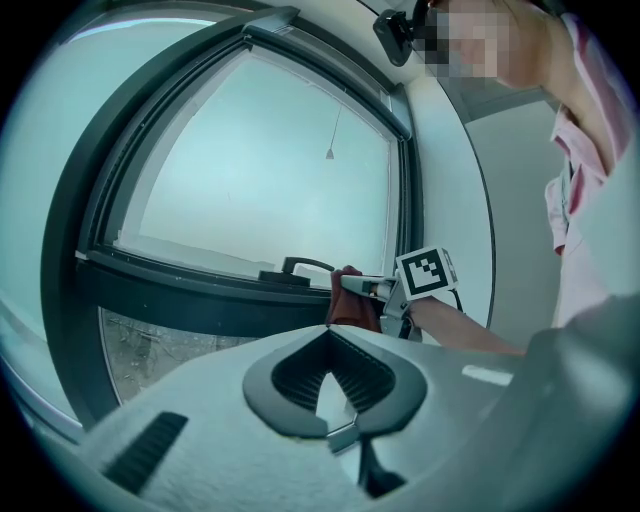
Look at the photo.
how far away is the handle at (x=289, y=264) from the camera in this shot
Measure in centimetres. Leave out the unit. 32.8
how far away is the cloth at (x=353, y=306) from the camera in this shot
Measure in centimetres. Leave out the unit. 26.8
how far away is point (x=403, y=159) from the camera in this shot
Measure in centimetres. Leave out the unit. 57.6
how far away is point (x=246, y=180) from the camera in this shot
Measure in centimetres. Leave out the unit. 30.9
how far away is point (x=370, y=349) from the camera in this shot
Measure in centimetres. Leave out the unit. 7.3
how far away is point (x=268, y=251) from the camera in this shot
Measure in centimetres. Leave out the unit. 33.6
